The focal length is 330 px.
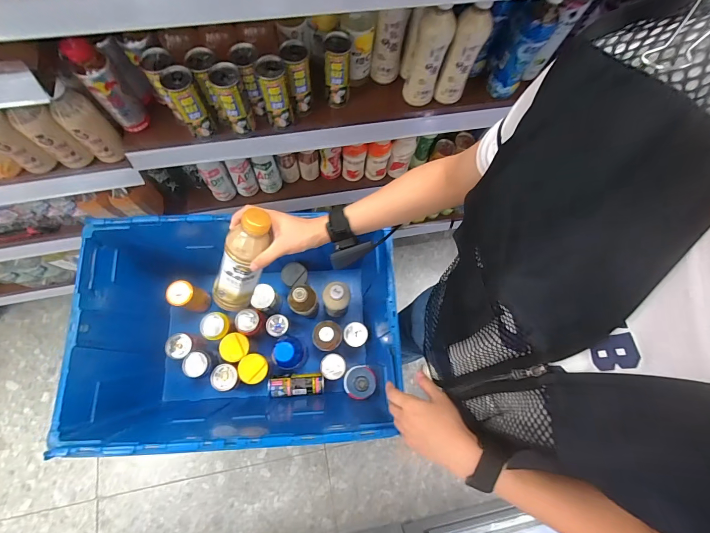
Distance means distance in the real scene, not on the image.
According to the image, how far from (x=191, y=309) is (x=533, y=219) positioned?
80.8cm

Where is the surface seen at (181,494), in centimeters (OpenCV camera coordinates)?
(-59.8, 78.5, 113.4)

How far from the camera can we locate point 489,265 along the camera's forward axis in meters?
0.32

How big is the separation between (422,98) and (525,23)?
0.23 meters

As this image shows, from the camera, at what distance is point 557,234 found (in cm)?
23.4

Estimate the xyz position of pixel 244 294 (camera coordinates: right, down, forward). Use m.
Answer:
(-0.183, 0.045, 0.545)

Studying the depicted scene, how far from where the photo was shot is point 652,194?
17.9cm

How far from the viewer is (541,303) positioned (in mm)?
262

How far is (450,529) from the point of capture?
40.12 inches

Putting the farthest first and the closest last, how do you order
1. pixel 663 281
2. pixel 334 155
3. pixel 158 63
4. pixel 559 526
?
1. pixel 334 155
2. pixel 158 63
3. pixel 559 526
4. pixel 663 281

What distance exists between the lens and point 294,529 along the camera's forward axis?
1138 millimetres

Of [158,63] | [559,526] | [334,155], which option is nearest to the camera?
[559,526]

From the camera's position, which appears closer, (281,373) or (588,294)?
(588,294)

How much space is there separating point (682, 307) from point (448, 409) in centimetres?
29.3

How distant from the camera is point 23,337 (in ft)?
4.01

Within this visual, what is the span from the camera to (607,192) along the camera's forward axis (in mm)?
199

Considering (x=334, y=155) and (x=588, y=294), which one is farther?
(x=334, y=155)

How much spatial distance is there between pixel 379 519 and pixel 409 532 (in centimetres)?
16.5

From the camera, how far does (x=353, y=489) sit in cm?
117.2

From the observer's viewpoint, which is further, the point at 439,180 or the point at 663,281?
the point at 439,180

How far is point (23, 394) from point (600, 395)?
5.560 ft

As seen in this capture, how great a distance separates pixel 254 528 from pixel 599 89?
4.768 feet

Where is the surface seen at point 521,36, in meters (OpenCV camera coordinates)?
(0.301, -0.416, 0.596)
